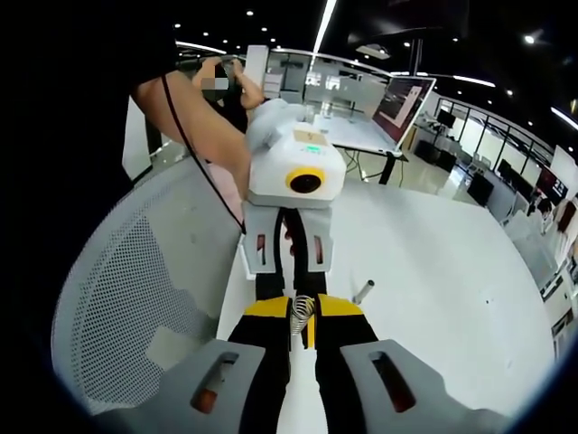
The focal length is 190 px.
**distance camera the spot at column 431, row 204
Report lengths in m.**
~0.580 meters

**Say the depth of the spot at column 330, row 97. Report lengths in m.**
~4.231 meters

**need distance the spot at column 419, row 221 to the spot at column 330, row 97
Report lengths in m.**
~4.860 meters

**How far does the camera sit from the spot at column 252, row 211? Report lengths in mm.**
~161 millimeters

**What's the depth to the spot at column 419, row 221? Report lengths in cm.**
~48.1 centimeters

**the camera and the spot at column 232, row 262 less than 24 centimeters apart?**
No

